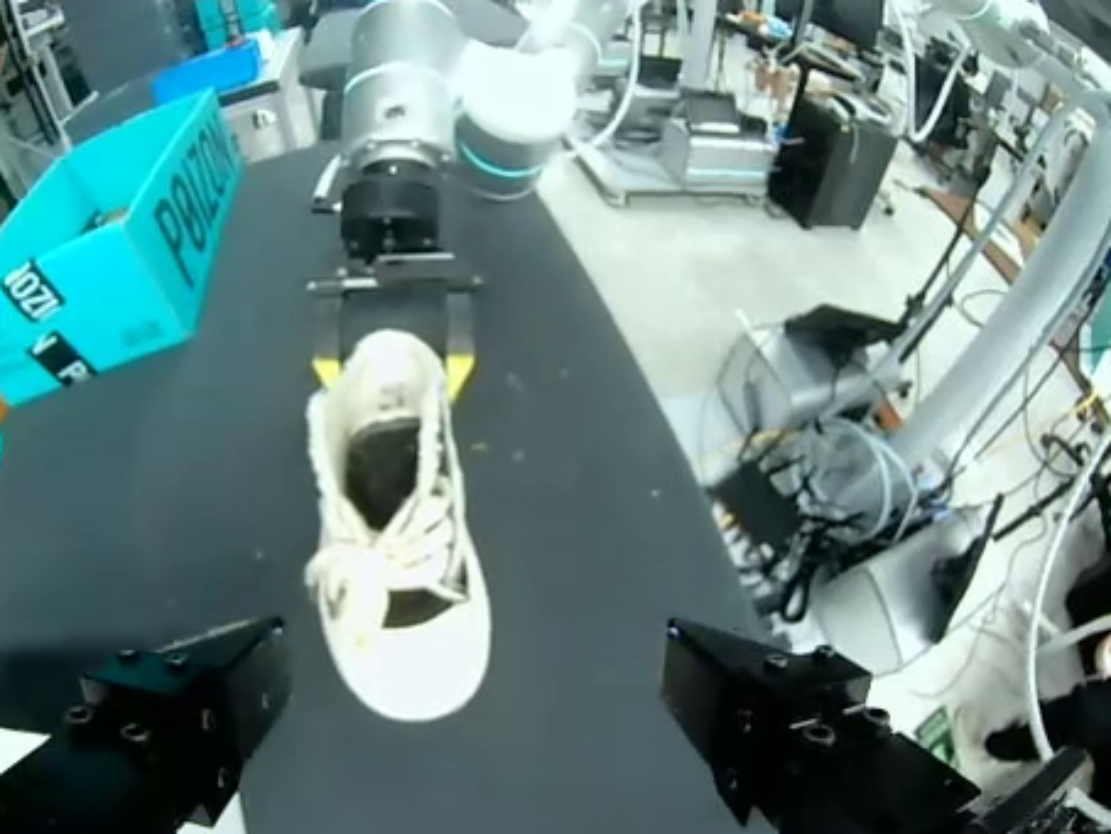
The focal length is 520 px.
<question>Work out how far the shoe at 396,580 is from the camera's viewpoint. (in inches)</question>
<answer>10.1</answer>
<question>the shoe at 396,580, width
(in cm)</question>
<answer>7.6</answer>
